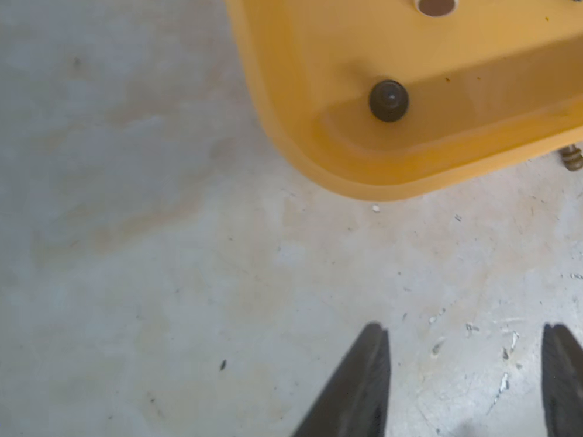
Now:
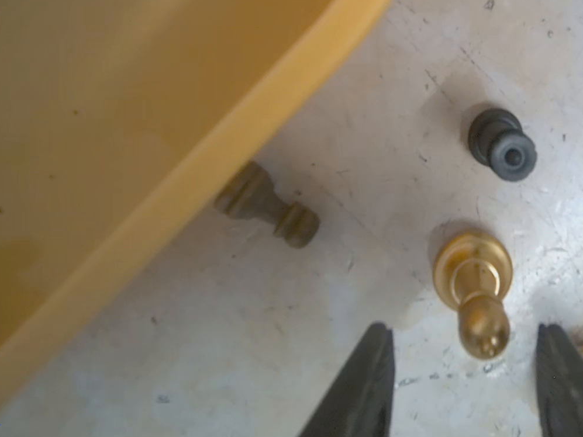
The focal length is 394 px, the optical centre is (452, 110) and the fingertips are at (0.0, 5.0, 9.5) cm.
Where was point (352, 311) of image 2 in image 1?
[570, 220]
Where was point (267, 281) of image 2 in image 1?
[538, 181]
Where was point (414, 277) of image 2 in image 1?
out of view
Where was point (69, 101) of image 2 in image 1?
[503, 48]
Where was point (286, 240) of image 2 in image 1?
[564, 165]
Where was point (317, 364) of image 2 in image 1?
[541, 241]
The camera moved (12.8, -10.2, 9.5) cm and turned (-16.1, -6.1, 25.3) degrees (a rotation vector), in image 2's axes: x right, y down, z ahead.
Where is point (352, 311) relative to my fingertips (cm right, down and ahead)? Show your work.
Same point in image 1: (570, 220)
Lens distortion: small
With the camera's turn undone = (570, 220) rotated by (16.1, 6.1, -25.3) degrees = (626, 41)
Parallax in x = 626 - 352 = 274 px
Pixels from centre = 626 - 452 = 174 px
Depth = (focal length * move right - pixels from centre * move ahead) / parallax = (394 * 12.8 - 174 * 9.5) / 274 = (5043.2 - 1653) / 274 = 3390.2 / 274 = 12.4 cm
Right of the camera ≈ -3.1 cm
Down from the camera ≈ 5.9 cm
From the fingertips = (right, down, depth) - fingertips = (-3.1, 5.9, 12.4) - (0.0, 5.0, 9.5) = (-3.1, 0.9, 2.9) cm
If I closed now, would that point be between the fingertips? no
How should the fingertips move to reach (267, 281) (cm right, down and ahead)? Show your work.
Same point in image 1: (538, 181)
Lens distortion: small
With the camera's turn undone = (538, 181) rotated by (16.1, 6.1, -25.3) degrees = (581, 19)
Parallax in x = 581 - 267 = 314 px
Pixels from centre = 581 - 452 = 129 px
Depth = (focal length * move right - pixels from centre * move ahead) / parallax = (394 * 12.8 - 129 * 9.5) / 314 = (5043.2 - 1225.5) / 314 = 3817.7 / 314 = 12.2 cm
Right of the camera ≈ -5.7 cm
Down from the camera ≈ 4.9 cm
From the fingertips = (right, down, depth) - fingertips = (-5.7, 4.9, 12.2) - (0.0, 5.0, 9.5) = (-5.7, -0.1, 2.7) cm
If I closed now, would that point be between the fingertips? no
